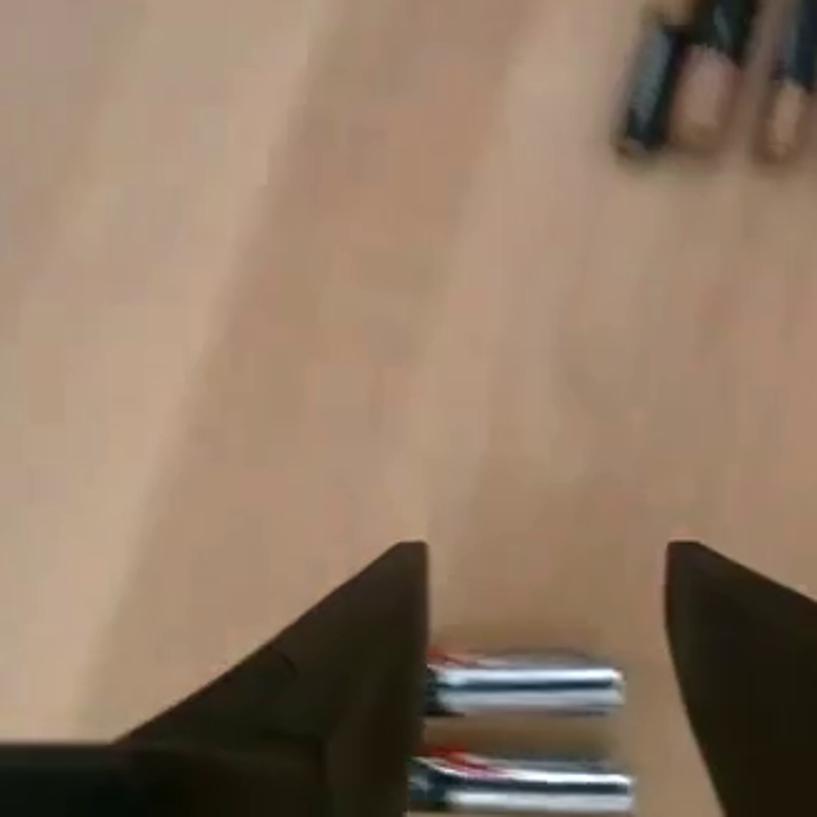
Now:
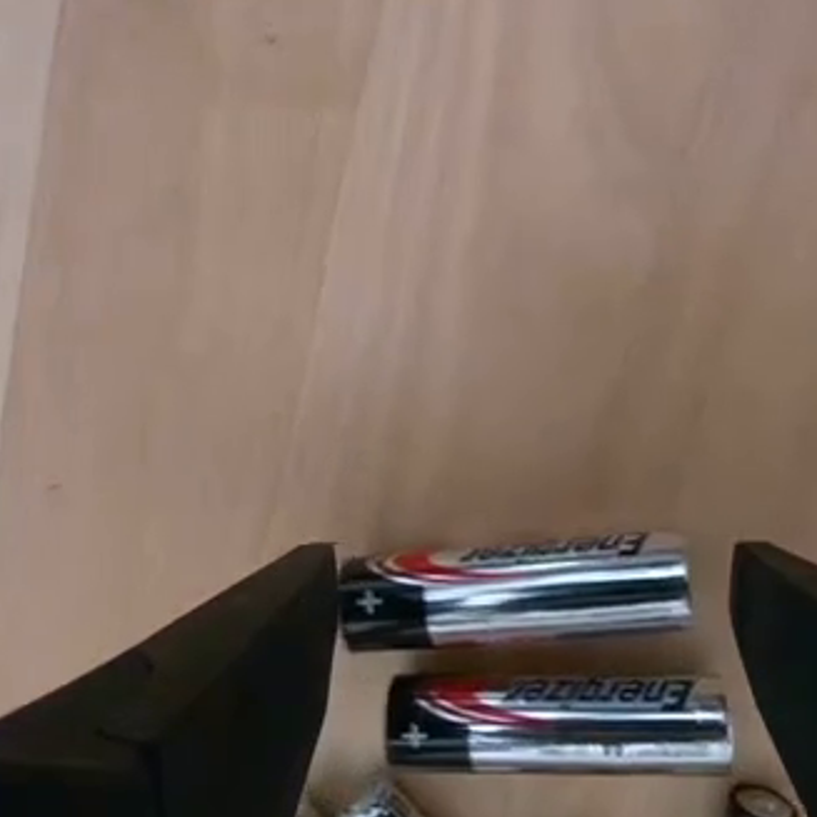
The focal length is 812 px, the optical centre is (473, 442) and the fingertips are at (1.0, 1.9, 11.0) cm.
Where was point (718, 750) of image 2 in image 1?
[623, 801]
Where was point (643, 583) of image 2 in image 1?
[578, 680]
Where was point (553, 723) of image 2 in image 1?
[514, 779]
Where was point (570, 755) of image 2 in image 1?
[525, 801]
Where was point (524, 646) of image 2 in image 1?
[497, 727]
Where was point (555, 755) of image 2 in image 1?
[515, 801]
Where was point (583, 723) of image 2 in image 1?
[533, 781]
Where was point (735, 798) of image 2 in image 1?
out of view
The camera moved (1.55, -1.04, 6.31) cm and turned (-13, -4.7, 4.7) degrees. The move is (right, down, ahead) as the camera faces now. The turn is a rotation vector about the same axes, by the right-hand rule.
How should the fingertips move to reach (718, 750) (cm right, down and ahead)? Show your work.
Match in image 1: (623, 801)
Lens distortion: small
Corrected for the turn = (623, 801) rotated by (13, 4.7, -4.7) degrees = (701, 587)
Shift in y = 587 - 750 = -163 px
Pixels from centre = 587 - 442 = 145 px
Depth = (focal length * move down - pixels from centre * move ahead) / shift = (812 * (-1.04) - 145 * 6.31) / (-163) = (-844.48 - 914.95) / (-163) = -1759.43 / (-163) = 10.8 cm
Right of the camera = (x - centre x) * depth / focal length = (718 - 473) * 10.8 / 812 = 3.3 cm
Down from the camera = (y - centre y) * depth / focal length = (750 - 442) * 10.8 / 812 = 4.1 cm
Offset = (right, down, depth) - fingertips = (3.3, 4.1, 10.8) - (1.0, 1.9, 11.0) = (2.3, 2.2, -0.2) cm
Is that point where the fingertips would close? no
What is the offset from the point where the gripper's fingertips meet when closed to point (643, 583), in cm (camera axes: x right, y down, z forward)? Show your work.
Match in image 1: (578, 680)
Lens distortion: small
Corrected for the turn = (578, 680) rotated by (13, 4.7, -4.7) degrees = (653, 480)
Shift in y = 480 - 583 = -103 px
Pixels from centre = 480 - 442 = 38 px
Depth = (focal length * move down - pixels from centre * move ahead) / shift = (812 * (-1.04) - 38 * 6.31) / (-103) = (-844.48 - 239.78) / (-103) = -1084.26 / (-103) = 10.5 cm
Right of the camera = (x - centre x) * depth / focal length = (643 - 473) * 10.5 / 812 = 2.2 cm
Down from the camera = (y - centre y) * depth / focal length = (583 - 442) * 10.5 / 812 = 1.8 cm
Offset = (right, down, depth) - fingertips = (2.2, 1.8, 10.5) - (1.0, 1.9, 11.0) = (1.2, -0.1, -0.5) cm
Is that point where the fingertips would close? yes
